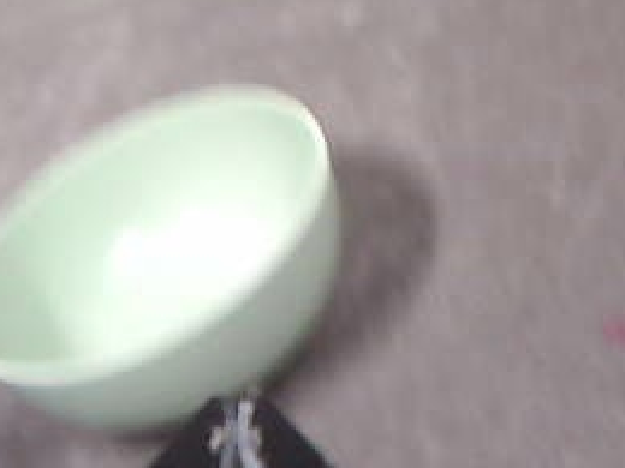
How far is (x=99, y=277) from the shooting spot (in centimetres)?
40.7

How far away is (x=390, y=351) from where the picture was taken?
1.121 ft

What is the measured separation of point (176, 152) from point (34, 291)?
0.240 feet

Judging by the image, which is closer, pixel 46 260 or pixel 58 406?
pixel 58 406

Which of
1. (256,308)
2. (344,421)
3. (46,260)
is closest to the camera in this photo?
(256,308)

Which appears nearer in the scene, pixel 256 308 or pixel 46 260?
pixel 256 308

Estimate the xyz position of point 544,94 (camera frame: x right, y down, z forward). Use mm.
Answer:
(87, -52, 412)

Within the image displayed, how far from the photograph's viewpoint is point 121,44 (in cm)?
61.7

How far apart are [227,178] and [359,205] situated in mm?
53

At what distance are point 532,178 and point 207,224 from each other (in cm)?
11.8

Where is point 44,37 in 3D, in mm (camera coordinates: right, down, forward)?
(-171, -126, 680)

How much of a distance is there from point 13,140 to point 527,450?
376mm

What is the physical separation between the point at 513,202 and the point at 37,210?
0.170m

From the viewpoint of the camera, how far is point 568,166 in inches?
14.82

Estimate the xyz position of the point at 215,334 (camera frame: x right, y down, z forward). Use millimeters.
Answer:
(-27, 28, 295)

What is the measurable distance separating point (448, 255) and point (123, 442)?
12.5 cm

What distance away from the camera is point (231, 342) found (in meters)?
0.299

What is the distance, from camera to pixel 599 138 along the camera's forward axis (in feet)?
1.250

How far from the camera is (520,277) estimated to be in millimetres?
345

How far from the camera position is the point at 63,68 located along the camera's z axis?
62.8 cm

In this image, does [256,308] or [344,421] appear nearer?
[256,308]

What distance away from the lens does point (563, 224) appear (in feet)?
1.165

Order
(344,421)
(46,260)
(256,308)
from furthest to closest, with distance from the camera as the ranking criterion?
(46,260)
(344,421)
(256,308)
